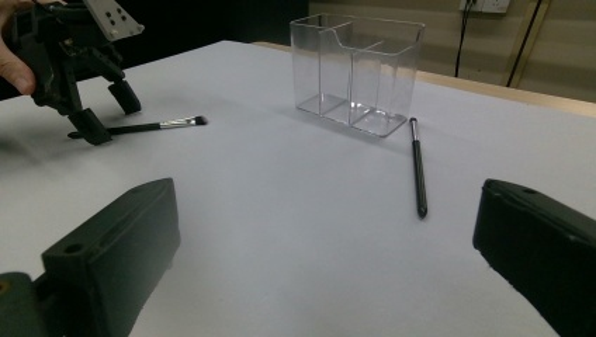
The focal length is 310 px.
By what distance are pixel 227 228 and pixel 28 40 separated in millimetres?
254

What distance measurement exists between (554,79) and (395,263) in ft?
4.743

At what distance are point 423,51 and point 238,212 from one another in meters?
1.489

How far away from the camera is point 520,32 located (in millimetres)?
1194

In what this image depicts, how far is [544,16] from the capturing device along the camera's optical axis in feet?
3.708

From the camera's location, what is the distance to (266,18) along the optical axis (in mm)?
1213

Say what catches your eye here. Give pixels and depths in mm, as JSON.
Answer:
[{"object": "brush", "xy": [151, 127], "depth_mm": 354}]

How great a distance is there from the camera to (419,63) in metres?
1.484

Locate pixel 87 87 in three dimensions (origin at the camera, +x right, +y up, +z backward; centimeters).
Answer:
(-33.5, 12.8, -48.4)

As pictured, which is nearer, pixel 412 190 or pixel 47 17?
pixel 412 190

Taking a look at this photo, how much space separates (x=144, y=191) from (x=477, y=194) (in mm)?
243

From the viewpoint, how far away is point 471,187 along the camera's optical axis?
24.7 cm

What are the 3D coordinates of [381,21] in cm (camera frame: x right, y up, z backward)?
(8.7, 15.2, -31.5)

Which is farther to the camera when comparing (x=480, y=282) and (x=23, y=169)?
(x=23, y=169)

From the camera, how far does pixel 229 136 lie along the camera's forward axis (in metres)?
0.334

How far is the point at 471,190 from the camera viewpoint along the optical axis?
244 millimetres

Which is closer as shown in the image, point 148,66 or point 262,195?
point 262,195

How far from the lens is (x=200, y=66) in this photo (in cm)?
54.0
